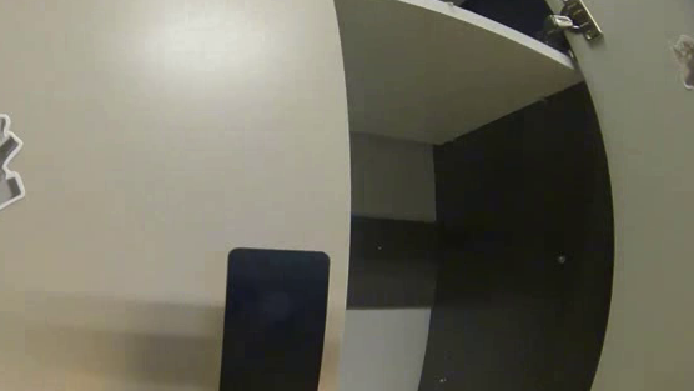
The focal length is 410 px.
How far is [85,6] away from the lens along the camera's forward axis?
0.126m

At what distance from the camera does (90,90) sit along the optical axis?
0.120 meters

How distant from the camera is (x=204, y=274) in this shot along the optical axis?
122mm

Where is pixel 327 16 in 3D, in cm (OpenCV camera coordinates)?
(-0.2, -9.2, 16.7)

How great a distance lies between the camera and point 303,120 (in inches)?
5.85

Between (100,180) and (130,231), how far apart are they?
2.3cm

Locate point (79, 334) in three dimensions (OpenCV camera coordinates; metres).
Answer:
(-0.086, 0.052, 0.101)

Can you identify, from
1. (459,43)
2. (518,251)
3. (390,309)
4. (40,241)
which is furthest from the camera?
(390,309)

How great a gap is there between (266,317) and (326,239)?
50 millimetres

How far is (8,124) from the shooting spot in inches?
4.11

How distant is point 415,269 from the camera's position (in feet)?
1.544

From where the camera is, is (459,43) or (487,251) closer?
(459,43)

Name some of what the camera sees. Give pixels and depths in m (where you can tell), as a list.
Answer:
- plain pale shelf (441, 59): 0.281 m
- small metal hinge (573, 18)

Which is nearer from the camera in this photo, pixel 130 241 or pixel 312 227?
pixel 130 241

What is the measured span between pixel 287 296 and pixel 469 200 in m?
0.361

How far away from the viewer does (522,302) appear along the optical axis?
33.2cm

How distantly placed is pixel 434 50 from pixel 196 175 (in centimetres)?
21.4

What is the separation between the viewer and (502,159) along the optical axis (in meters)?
0.378
